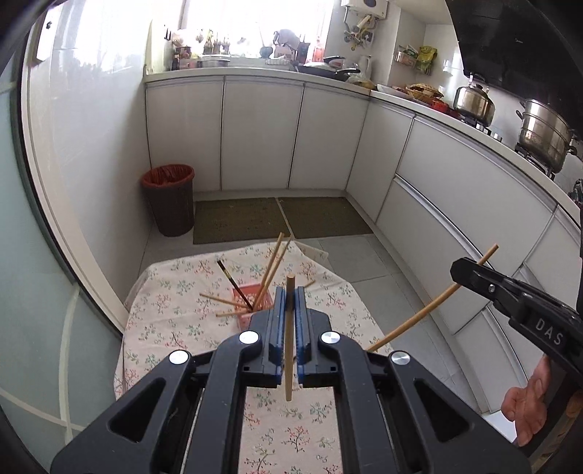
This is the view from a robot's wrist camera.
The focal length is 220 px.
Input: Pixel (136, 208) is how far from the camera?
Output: 32.4 in.
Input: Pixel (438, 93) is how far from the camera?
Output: 37.3 in.
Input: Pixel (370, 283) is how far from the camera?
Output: 38.8 in.
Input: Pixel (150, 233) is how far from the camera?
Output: 39.8 in.
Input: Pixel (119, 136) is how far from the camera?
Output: 23.3 in.
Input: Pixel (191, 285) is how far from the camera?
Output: 20.9 in.
